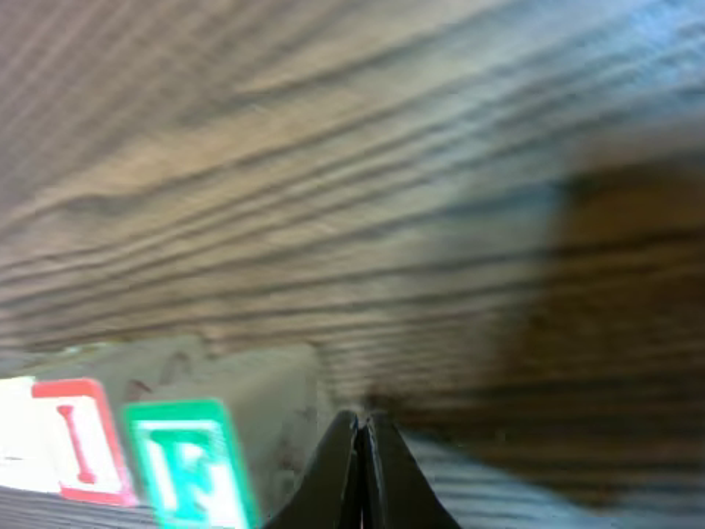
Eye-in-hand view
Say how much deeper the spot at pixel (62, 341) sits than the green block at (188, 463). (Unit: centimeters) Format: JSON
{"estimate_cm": 6.9}
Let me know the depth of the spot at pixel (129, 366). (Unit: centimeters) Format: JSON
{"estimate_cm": 10.9}
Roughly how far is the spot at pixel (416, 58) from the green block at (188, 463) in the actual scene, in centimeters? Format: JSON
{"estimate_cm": 8.6}
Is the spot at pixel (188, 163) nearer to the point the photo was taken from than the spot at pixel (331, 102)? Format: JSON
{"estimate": false}
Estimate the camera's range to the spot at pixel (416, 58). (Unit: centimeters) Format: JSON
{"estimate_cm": 8.6}
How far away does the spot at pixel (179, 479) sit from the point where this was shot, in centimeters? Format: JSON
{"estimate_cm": 9.2}
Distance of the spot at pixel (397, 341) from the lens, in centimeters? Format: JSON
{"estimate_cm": 9.9}
